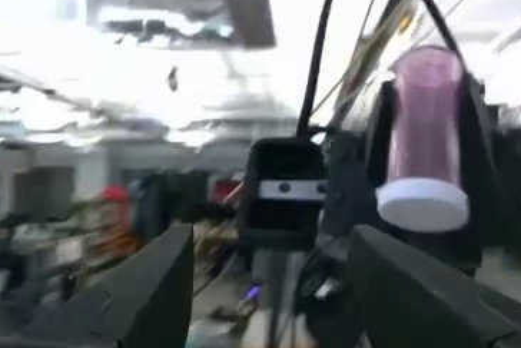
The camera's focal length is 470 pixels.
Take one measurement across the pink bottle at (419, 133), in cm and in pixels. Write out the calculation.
True size: about 6.3 cm
Endpoints: (416, 49), (424, 231)
Apparent size = sqrt((424 - 416)^2 + (231 - 49)^2) = 182 px
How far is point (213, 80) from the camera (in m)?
4.515
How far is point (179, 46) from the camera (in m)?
4.013
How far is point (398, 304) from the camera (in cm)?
8.2
